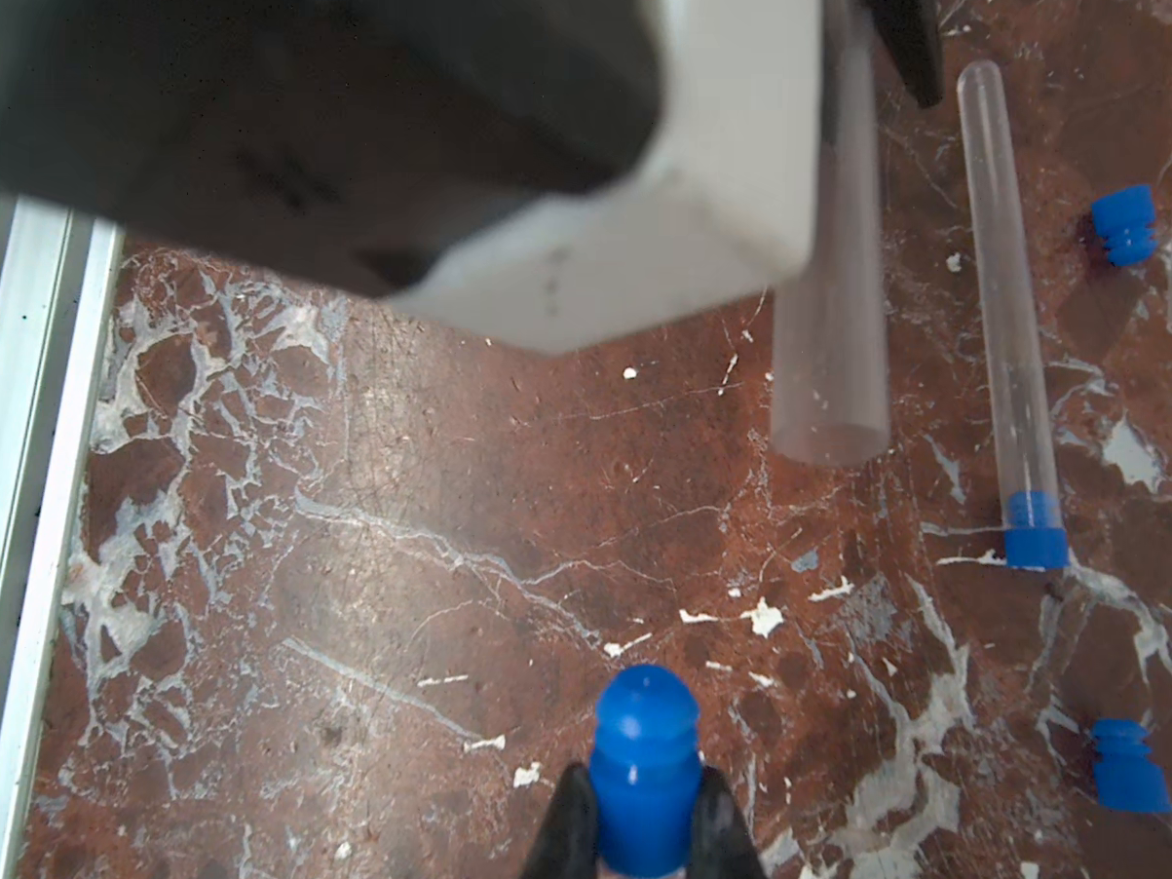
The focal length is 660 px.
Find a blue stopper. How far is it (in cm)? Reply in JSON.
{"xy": [648, 765], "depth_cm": 8.4}
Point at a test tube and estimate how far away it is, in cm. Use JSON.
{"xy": [1011, 334], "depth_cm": 20.7}
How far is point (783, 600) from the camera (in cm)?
20.0
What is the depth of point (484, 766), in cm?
19.2
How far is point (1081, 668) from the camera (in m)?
0.19
